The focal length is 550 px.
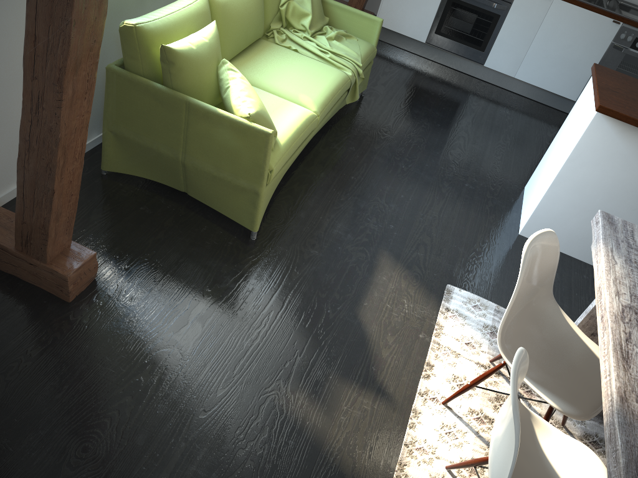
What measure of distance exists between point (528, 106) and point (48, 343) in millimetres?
4501

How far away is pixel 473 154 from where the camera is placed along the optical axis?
161 inches

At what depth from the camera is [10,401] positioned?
1.88m

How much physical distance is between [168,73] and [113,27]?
569mm

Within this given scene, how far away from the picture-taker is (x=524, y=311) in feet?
7.18

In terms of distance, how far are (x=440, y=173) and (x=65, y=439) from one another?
2.78 m

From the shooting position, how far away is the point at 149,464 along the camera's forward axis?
1.83 metres

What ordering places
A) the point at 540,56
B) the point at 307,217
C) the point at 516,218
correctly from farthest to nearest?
the point at 540,56, the point at 516,218, the point at 307,217

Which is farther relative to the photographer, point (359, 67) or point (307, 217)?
point (359, 67)

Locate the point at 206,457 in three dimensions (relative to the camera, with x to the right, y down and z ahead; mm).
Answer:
(-386, 752, 1898)

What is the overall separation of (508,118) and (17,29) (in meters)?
3.80

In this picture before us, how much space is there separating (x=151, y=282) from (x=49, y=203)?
0.60 metres

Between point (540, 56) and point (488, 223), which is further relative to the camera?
point (540, 56)

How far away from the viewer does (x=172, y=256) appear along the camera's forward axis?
256 centimetres

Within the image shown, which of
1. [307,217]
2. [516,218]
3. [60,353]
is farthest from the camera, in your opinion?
[516,218]

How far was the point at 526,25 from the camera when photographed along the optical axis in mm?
4840

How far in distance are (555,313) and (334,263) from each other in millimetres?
1063

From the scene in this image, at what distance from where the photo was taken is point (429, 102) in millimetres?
4593

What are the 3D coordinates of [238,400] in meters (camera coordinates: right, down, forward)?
(-0.30, 0.61, 2.09)

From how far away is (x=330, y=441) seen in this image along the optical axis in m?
2.06

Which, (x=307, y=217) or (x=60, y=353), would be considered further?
(x=307, y=217)

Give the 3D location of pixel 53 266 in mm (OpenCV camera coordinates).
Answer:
(-1038, 106, 2164)

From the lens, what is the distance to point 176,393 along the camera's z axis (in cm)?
205
